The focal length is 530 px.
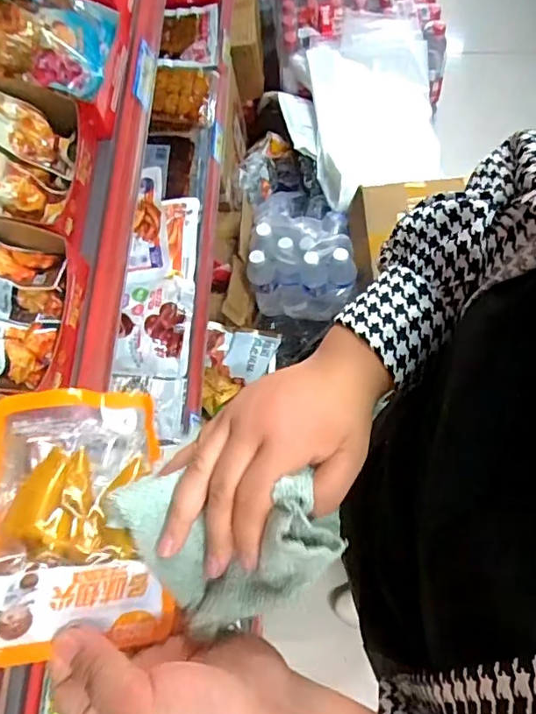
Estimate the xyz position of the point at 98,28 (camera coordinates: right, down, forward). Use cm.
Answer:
(-18.5, -37.3, 63.3)

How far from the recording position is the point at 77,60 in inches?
22.08

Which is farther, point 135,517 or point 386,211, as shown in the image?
point 386,211

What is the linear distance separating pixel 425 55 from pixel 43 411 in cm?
133.7

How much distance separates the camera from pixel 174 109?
1.07 metres

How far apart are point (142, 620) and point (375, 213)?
1.00 m

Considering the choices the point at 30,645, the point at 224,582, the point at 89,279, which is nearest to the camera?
the point at 30,645

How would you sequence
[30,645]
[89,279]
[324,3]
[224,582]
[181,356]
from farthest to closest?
[324,3] → [181,356] → [89,279] → [224,582] → [30,645]

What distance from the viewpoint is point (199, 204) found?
1.00m

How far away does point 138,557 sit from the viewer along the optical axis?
301 millimetres

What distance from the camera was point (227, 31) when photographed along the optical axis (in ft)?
3.92

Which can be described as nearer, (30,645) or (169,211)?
(30,645)

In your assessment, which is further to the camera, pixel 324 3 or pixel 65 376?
pixel 324 3

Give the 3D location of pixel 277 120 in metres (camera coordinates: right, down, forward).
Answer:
(0.036, -0.619, 1.399)

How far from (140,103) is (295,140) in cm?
70.9

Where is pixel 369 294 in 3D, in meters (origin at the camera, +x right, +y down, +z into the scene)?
(0.072, -0.043, 0.356)

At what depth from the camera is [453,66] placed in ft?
5.72

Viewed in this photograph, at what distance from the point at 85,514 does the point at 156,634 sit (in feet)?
0.25

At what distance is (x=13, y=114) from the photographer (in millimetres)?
540

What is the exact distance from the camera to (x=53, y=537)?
293mm

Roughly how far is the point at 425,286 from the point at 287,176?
43.35 inches

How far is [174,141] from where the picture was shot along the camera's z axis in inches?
42.67

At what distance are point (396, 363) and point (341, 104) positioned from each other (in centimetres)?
126.6
